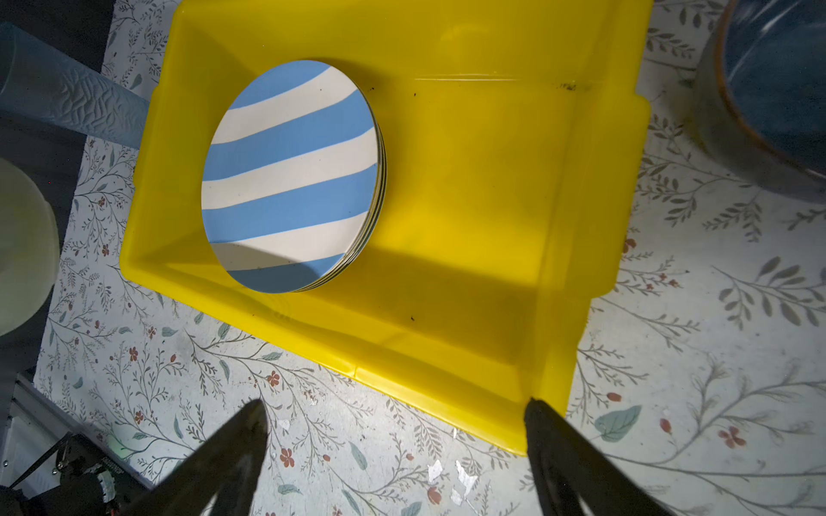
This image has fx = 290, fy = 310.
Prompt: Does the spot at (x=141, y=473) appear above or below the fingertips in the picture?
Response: below

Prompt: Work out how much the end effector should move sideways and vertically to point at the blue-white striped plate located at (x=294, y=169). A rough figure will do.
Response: left 93 millimetres, then up 30 millimetres

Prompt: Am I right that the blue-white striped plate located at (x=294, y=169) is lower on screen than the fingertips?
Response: no

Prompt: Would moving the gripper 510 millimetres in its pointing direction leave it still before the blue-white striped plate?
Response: no

